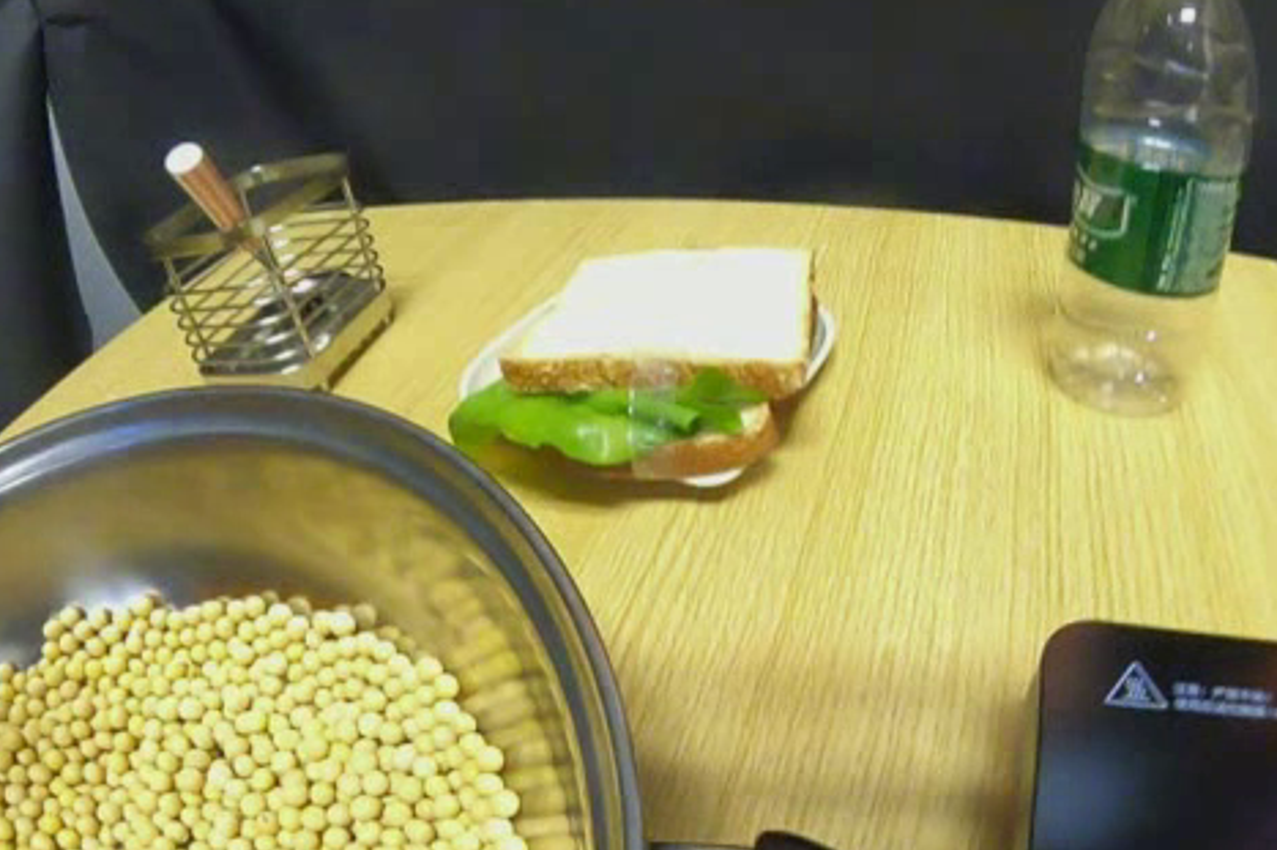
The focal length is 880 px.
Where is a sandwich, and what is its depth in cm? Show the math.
Position in the image: (654, 370)
Opposite edges: (499, 364), (808, 364)
Span in pixels = 808 - 499 = 309 px
Physical span: about 10.8 cm
Distance = focal length * physical span / span in pixels = 880 * 10.8 / 309 = 30.8 cm
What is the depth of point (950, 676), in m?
0.243
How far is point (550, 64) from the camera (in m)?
0.508
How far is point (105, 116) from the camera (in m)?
0.529
